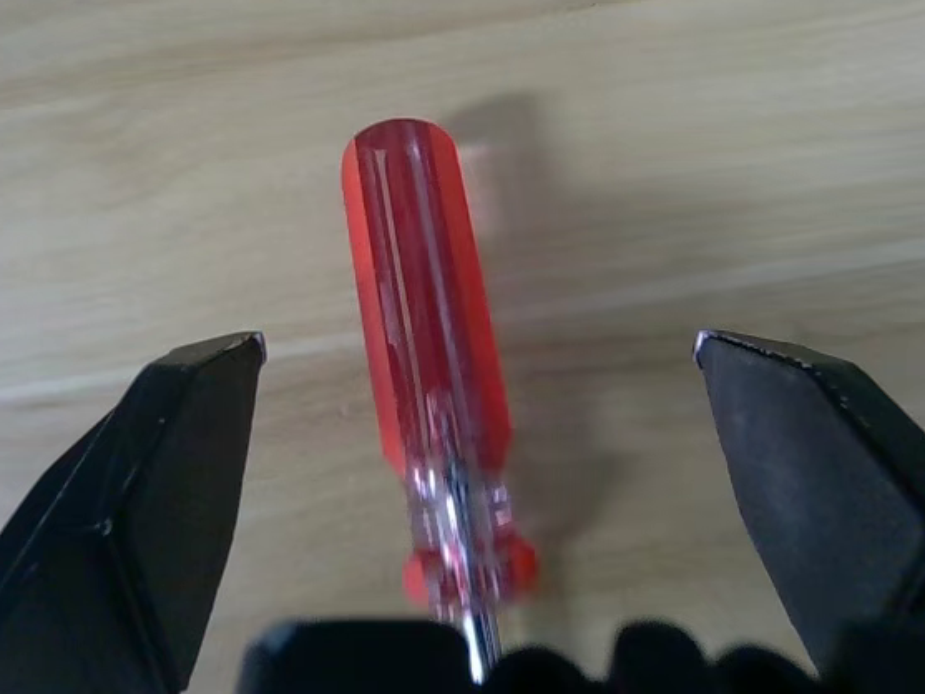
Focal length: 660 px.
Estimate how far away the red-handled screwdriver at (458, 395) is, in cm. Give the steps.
Real size ≈ 2.4 cm
Opposite edges: (375, 409), (504, 388)
Size in the image = sqrt((504 - 375)^2 + (409 - 388)^2) = 131 px
Distance from the camera = focal length * real size / size in the image = 660 * 2.4 / 131 = 12.1 cm
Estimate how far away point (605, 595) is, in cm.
11.3
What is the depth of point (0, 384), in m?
0.135
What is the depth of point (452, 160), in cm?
12.8
